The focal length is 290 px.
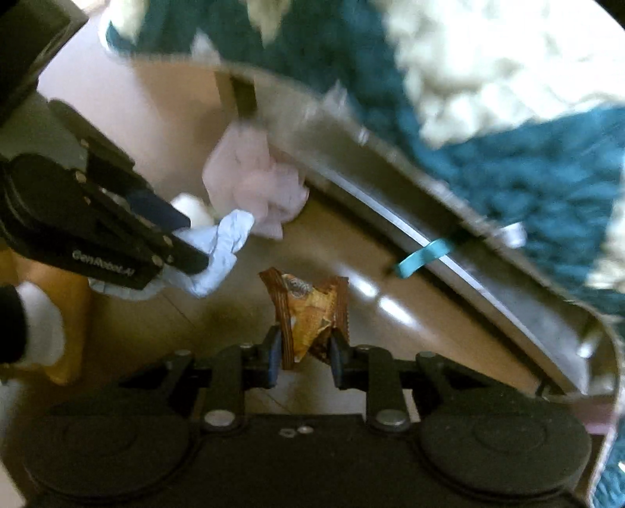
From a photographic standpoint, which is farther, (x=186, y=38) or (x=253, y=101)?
(x=253, y=101)

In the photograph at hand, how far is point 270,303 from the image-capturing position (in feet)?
1.17

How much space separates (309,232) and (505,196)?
0.899ft

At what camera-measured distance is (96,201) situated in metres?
0.10

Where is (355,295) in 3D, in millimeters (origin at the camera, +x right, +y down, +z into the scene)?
(59, 38, 363)

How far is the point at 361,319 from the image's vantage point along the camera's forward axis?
35.4cm

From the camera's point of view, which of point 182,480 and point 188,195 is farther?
point 188,195

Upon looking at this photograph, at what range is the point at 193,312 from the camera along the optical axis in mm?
348

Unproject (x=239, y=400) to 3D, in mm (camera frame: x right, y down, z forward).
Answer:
(-17, 33, 64)

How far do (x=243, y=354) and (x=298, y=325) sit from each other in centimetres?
4.0

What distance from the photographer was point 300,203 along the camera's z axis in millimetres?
342

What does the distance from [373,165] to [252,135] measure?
13.8 cm

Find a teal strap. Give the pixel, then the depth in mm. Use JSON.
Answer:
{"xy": [422, 254], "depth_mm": 271}

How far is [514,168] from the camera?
11.9cm

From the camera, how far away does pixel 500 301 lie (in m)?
0.26

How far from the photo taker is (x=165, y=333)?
1.104 ft

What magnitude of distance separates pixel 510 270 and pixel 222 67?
352 millimetres

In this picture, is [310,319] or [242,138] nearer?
[310,319]
